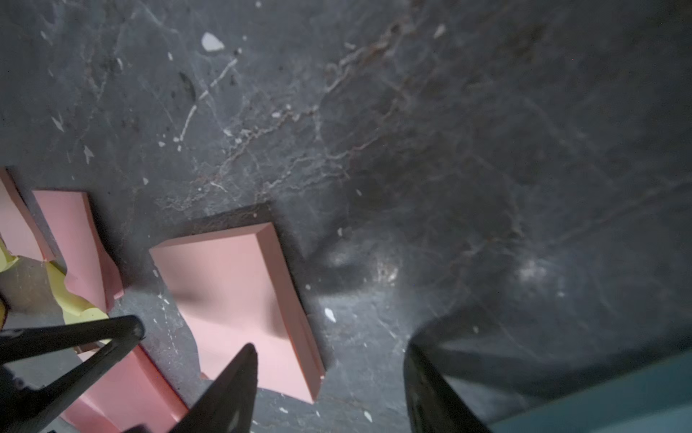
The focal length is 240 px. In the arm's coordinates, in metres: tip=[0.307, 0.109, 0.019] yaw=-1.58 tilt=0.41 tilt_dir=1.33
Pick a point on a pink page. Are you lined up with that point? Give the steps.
Pink page: at (92, 278)
Going straight down, the gripper lands at: (348, 326)
Error right in the image ≈ -0.189 m
Error up in the image ≈ -0.021 m (as if seen from straight overhead; perspective puts the point's pixel above the landing spot)
Image right, in the arm's axes = (cos(yaw), sin(yaw)) = (cos(-1.58), sin(-1.58)) = (-0.009, -1.000)
Image up, in the arm's axes = (-sin(yaw), cos(yaw)) = (1.000, -0.009)
Move = error right · image right + error up · image up = -0.189 · (-0.009, -1.000) + (-0.021) · (1.000, -0.009) = (-0.019, 0.189) m
New position = tip + move = (0.307, 0.109) + (-0.019, 0.189) = (0.288, 0.298) m
Distance to move = √((-0.019)² + 0.189²) = 0.190 m
Lined up (within 0.02 m)? 0.190 ≥ 0.02, so no
